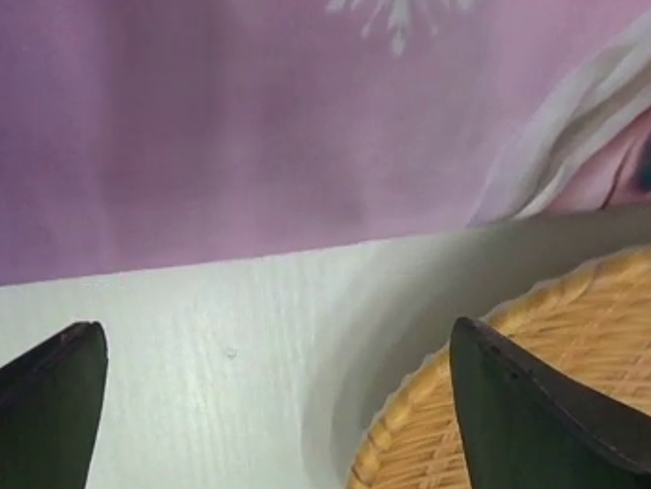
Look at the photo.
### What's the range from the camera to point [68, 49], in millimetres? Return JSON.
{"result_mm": 137}

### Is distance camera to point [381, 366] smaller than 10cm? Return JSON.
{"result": false}

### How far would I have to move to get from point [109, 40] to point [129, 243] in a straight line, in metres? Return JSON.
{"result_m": 0.050}

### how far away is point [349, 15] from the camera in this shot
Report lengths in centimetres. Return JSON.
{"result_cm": 14.7}

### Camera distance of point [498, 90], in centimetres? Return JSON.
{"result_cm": 16.3}

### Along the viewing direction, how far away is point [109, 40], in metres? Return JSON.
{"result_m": 0.138}

